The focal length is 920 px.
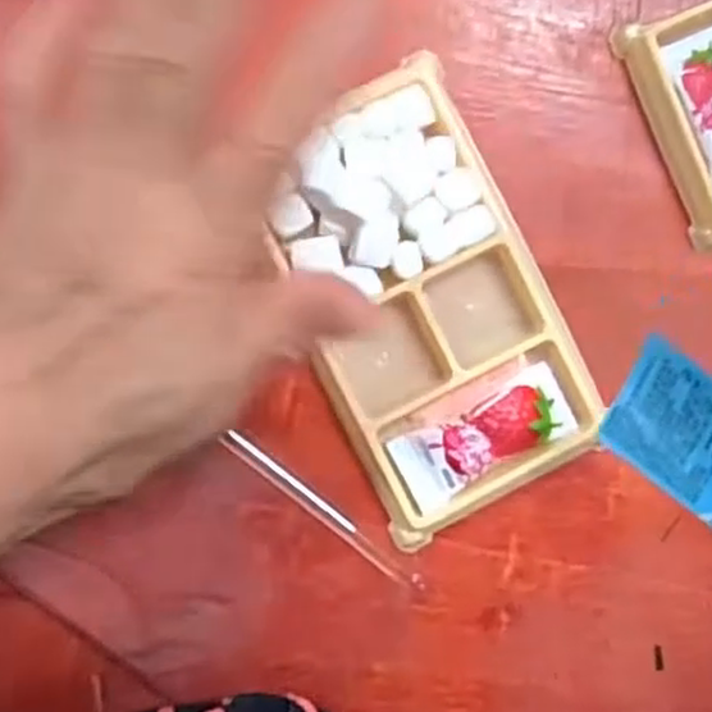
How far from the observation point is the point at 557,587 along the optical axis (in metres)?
0.300

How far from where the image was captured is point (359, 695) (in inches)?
11.77

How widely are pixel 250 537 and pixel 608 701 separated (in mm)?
129

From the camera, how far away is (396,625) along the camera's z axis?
0.983 ft

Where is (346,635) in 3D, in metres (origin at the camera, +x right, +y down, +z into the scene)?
(-0.002, 0.090, 0.300)

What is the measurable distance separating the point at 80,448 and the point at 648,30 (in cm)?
21.2

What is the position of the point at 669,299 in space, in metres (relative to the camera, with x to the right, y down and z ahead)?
(0.105, -0.019, 0.300)

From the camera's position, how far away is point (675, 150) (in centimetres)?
29.0

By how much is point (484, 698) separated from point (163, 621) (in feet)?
0.344

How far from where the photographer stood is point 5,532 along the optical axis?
0.705 ft

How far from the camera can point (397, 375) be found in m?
0.296

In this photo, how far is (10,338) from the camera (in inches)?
8.36

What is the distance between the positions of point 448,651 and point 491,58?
19.3 centimetres

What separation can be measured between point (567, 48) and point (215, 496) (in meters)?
0.184

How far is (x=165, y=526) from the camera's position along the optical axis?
0.959 feet

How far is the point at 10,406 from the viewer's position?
212 mm

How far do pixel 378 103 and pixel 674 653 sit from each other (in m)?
0.204

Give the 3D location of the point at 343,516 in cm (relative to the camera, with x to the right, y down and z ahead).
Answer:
(-0.3, 5.1, 29.5)
